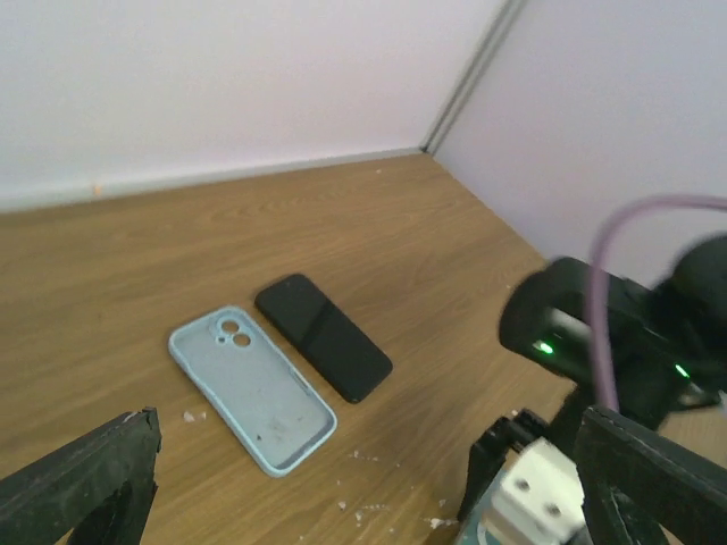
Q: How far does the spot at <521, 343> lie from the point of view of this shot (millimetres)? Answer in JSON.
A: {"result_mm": 278}
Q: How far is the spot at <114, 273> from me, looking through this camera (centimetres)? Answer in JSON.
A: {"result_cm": 40.4}
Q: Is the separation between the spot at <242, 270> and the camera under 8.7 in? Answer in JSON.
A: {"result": false}
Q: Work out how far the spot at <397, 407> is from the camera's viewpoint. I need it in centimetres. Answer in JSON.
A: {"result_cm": 43.0}
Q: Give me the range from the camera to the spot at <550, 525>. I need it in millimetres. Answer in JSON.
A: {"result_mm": 244}
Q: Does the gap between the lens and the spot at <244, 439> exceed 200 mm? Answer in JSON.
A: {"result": true}
